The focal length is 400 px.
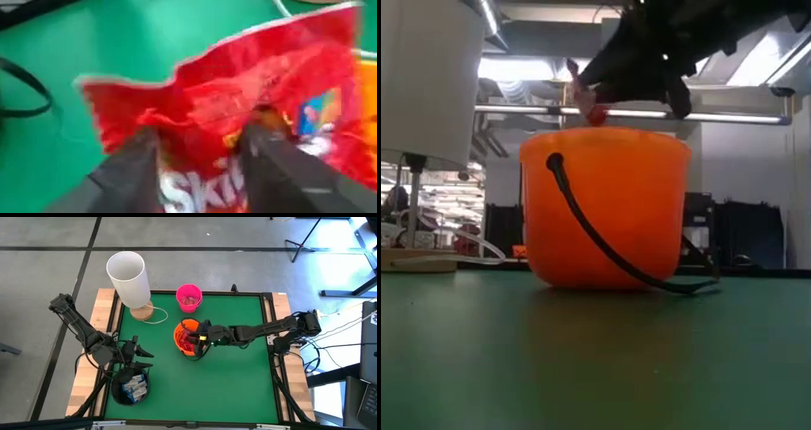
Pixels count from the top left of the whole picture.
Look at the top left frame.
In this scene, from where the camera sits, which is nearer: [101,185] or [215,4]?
[101,185]

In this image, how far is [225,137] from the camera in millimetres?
108

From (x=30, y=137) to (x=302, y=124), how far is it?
312 mm

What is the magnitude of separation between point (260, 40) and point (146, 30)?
0.34 m

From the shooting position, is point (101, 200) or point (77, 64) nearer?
point (101, 200)

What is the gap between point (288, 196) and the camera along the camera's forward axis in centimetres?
8.0

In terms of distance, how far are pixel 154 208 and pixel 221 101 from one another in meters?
0.03

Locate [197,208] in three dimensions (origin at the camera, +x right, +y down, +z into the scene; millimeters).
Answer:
(2, 27, 112)

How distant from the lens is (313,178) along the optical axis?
0.255ft

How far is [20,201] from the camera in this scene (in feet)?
1.08

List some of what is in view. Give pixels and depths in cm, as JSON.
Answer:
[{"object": "shiny red packet", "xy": [220, 113], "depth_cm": 10.7}]

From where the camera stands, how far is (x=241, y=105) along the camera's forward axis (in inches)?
4.25

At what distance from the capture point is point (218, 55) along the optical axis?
4.14 inches

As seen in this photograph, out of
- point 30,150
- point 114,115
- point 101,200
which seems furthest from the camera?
point 30,150

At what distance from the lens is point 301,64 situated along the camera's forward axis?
111mm

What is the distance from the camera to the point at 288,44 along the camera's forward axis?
11.0cm

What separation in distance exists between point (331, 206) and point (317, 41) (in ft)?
0.18

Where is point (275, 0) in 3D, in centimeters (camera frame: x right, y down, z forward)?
(9.1, -11.1, 41.9)
